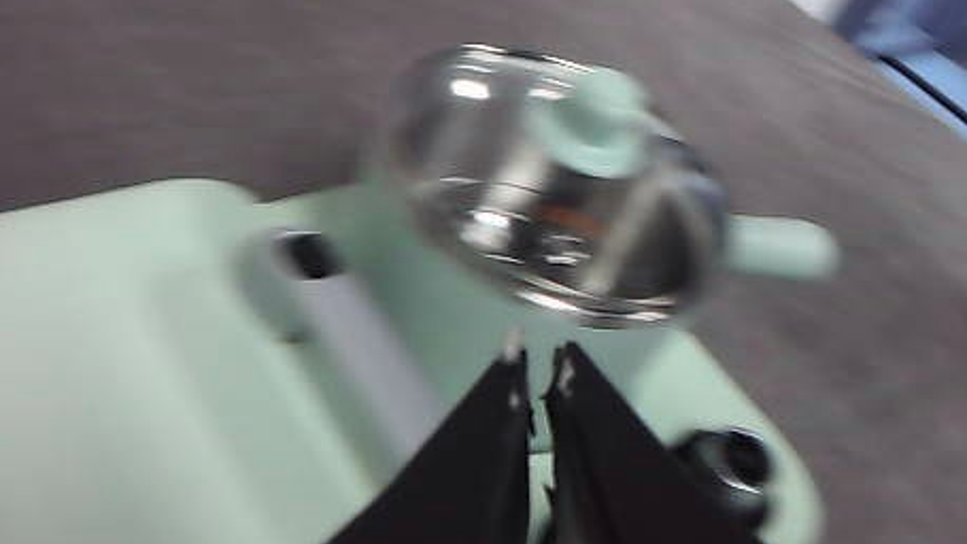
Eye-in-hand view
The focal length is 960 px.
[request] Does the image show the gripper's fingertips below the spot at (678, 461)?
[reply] no
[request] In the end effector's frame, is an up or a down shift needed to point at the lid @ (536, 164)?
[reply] down
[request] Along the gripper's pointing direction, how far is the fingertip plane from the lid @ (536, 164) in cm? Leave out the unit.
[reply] 25.6
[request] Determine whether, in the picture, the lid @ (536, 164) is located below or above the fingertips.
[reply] above
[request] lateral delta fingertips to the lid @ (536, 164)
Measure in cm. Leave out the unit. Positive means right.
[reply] -0.3
